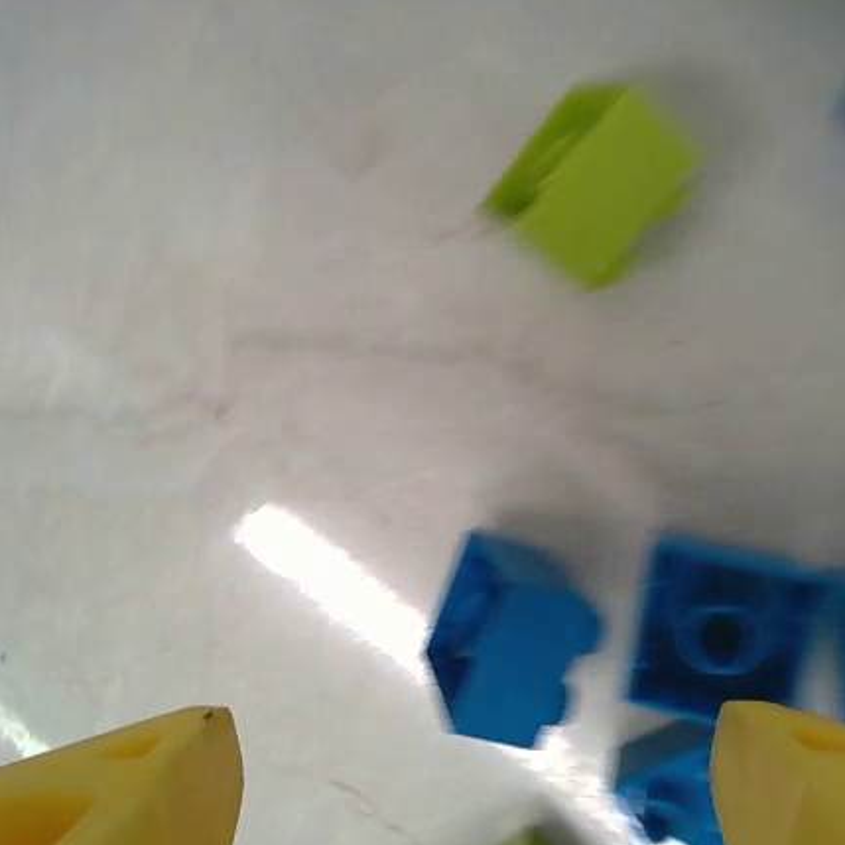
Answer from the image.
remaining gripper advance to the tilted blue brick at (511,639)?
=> About 45 millimeters
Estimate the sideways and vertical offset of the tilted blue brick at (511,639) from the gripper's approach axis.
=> Right by 7 millimeters / down by 21 millimeters
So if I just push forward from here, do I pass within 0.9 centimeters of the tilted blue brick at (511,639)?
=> No
